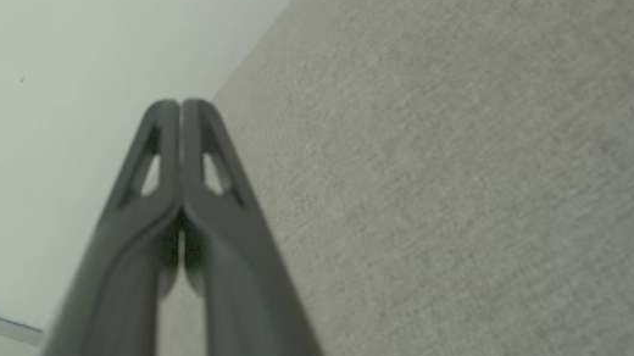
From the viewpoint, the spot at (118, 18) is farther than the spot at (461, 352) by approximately 17 inches.
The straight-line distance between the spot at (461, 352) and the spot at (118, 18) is 22 inches.
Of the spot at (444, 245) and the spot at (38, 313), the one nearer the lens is the spot at (444, 245).
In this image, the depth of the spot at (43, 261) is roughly 38 inches.
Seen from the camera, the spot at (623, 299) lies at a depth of 7 inches.
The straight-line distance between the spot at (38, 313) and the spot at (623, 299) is 42 inches.
